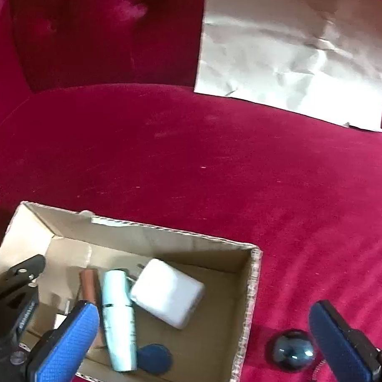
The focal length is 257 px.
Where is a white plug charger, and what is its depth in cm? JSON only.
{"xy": [168, 293], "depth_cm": 19.9}
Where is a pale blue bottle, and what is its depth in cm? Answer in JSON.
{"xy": [121, 331], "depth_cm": 19.1}
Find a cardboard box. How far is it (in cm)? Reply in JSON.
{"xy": [247, 306], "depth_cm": 15.9}
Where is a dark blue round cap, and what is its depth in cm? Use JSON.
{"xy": [155, 359], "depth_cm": 19.3}
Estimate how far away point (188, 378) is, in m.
0.193
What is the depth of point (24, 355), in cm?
6.2
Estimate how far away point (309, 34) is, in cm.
26.4
